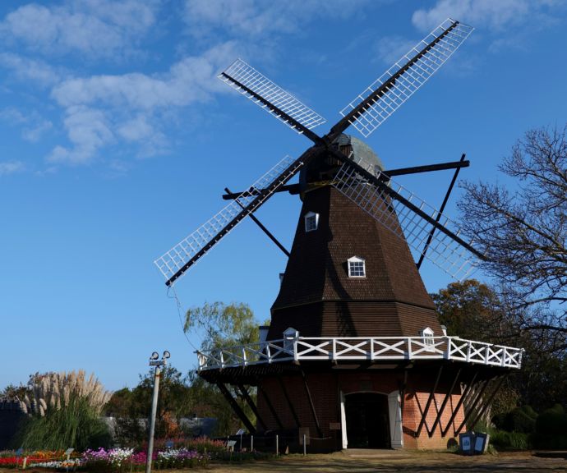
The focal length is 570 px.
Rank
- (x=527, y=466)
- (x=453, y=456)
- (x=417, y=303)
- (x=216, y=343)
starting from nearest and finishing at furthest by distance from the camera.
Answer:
1. (x=527, y=466)
2. (x=453, y=456)
3. (x=417, y=303)
4. (x=216, y=343)

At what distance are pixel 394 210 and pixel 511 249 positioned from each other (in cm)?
1020

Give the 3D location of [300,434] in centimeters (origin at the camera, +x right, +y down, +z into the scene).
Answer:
(57, 666, 1906)

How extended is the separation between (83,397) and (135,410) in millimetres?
9416

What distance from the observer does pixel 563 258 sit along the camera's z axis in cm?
1304

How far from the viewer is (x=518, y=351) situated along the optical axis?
21500mm

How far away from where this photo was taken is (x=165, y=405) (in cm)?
2681

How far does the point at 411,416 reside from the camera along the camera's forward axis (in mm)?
19625

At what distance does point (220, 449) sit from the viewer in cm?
1722

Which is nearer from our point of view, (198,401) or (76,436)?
(76,436)

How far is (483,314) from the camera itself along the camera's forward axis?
3525 centimetres

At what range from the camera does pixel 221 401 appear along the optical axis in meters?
32.8

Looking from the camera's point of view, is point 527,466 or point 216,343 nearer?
point 527,466

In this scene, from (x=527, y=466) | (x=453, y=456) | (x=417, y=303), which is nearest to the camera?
(x=527, y=466)

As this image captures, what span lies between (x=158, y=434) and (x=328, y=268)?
448 inches

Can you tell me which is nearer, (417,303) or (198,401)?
(417,303)

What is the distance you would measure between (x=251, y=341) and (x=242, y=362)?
13.0 meters

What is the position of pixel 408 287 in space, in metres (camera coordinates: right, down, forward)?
(4.83, 1.98, 21.91)

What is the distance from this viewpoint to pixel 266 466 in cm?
1470

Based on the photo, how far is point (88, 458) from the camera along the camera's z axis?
13141 millimetres

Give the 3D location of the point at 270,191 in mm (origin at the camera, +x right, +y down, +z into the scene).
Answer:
(-530, -1864, 23641)

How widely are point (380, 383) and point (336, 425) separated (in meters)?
2.11

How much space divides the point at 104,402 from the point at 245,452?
14.5 feet
